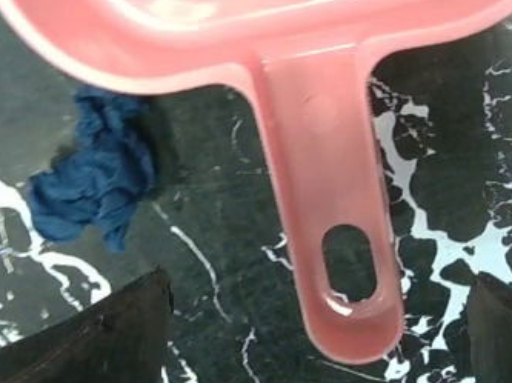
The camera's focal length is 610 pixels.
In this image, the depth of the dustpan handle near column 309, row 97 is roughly 0.142 m.
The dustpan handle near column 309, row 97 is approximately 0.027 m in width.
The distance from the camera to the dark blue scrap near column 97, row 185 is 0.178 m.
